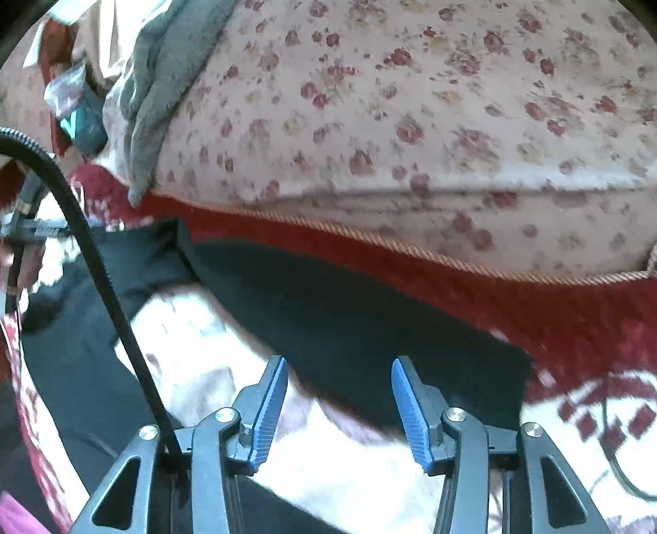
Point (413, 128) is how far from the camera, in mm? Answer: 240mm or so.
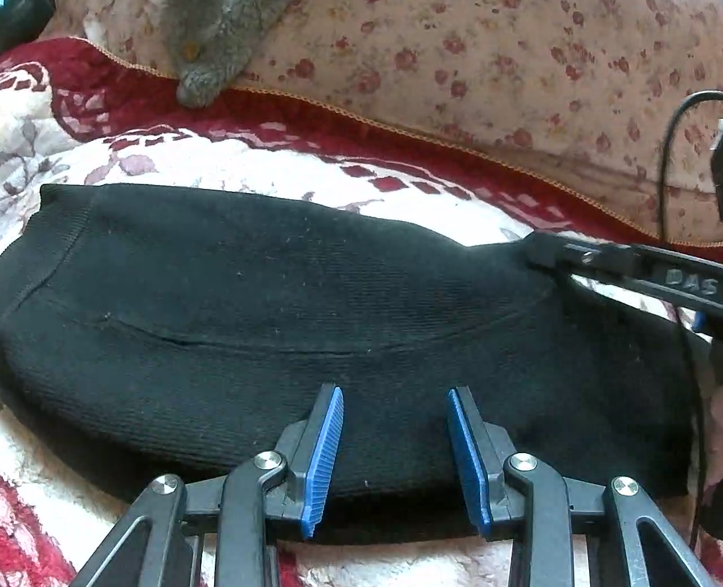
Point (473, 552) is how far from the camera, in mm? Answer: 108mm or so.
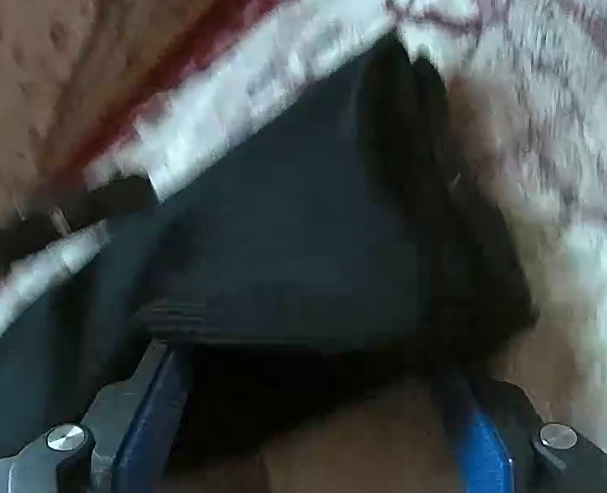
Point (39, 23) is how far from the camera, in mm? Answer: 412mm or so.
